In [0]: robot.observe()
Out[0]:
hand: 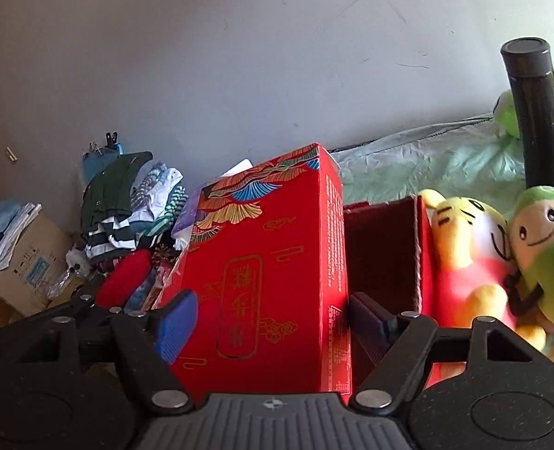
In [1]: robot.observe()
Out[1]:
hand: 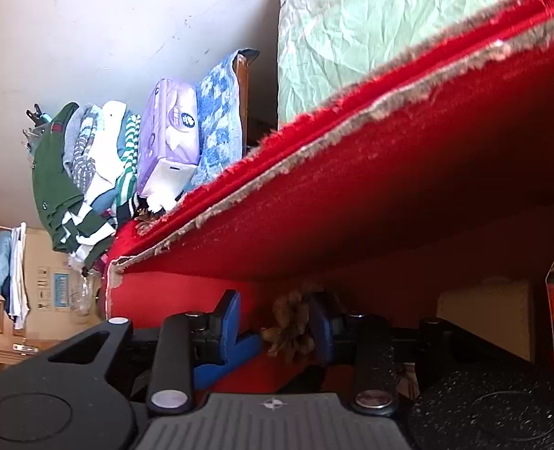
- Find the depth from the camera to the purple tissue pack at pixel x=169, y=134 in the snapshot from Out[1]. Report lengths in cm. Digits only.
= 42.6
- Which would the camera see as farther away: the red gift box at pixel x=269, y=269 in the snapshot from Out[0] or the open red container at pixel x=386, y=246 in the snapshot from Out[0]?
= open red container
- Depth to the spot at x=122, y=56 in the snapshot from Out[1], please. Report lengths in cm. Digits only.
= 53.6
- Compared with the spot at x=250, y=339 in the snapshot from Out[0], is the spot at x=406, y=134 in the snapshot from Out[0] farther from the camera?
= yes
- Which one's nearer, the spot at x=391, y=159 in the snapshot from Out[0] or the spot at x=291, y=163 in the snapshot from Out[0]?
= spot at x=291, y=163 in the snapshot from Out[0]
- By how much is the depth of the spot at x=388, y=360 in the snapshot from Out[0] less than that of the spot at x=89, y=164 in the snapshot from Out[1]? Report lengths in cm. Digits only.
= 42.3
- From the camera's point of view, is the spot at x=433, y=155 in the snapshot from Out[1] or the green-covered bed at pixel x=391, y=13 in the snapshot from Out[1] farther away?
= green-covered bed at pixel x=391, y=13 in the snapshot from Out[1]
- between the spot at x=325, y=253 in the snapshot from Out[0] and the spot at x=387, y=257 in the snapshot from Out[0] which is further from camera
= spot at x=387, y=257 in the snapshot from Out[0]
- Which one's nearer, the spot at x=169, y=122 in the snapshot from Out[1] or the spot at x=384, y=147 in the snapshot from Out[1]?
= spot at x=384, y=147 in the snapshot from Out[1]
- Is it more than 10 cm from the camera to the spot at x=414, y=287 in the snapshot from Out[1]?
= yes
